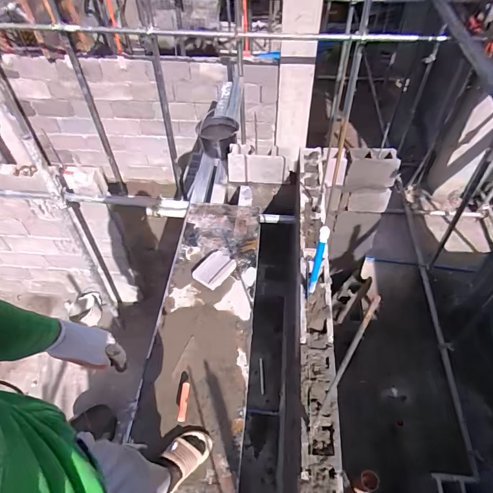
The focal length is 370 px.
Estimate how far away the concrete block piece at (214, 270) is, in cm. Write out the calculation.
Edges: (199, 282), (228, 253)
Physical size ≈ 20.0 cm
Apparent size = √((228 - 199)² + (282 - 253)²) = 41 px
Depth = focal length × physical size / apparent size = 370 × 20.0 / 41 = 180.5 cm
